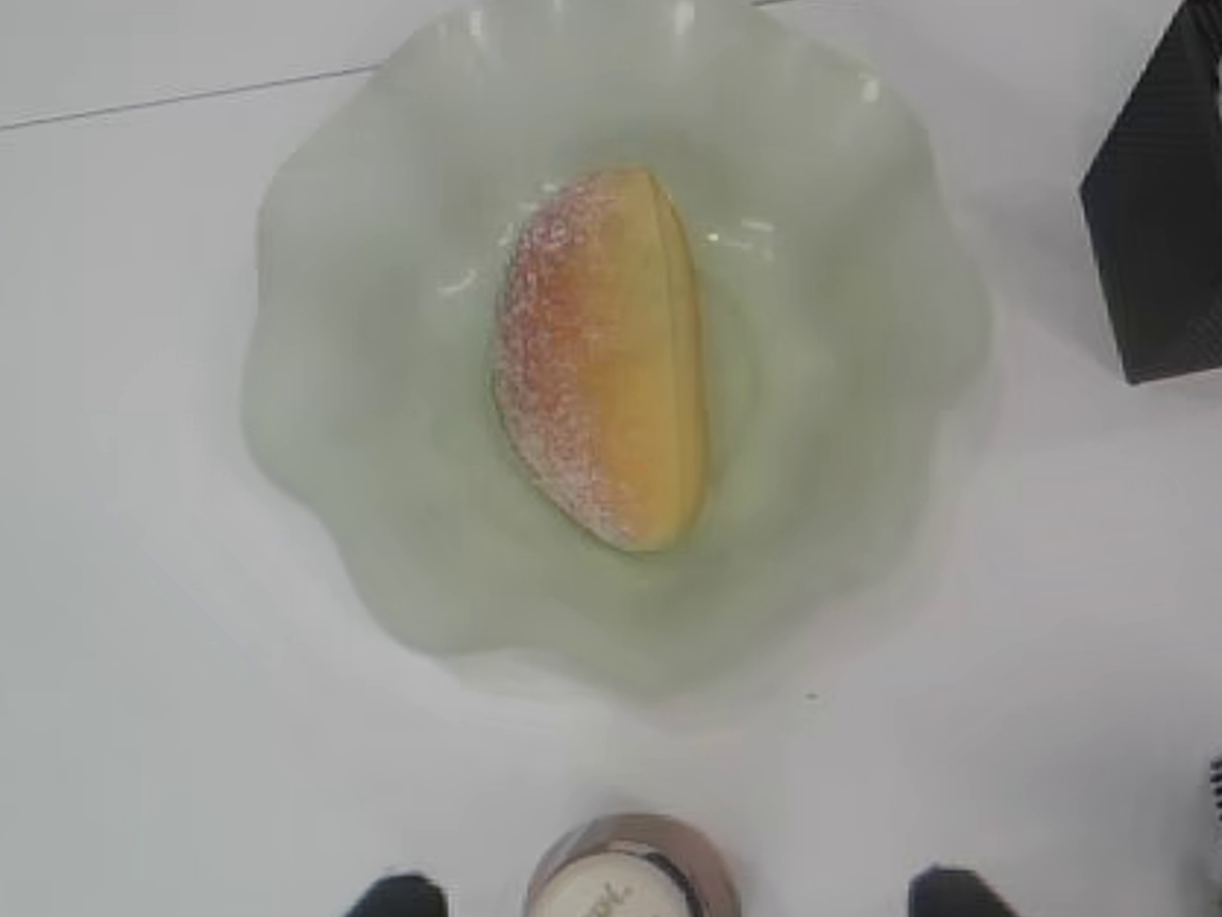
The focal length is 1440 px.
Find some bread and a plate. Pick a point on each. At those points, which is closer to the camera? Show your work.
Bread: at (599, 379), depth: about 41.0 cm
Plate: at (839, 279), depth: about 45.9 cm
Compare the depths: 41.0 < 45.9
Closer to the camera: bread
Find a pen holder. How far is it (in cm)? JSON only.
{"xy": [1205, 291], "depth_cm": 39.9}
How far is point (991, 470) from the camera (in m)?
0.467
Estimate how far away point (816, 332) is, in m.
0.468
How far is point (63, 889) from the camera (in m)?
0.453
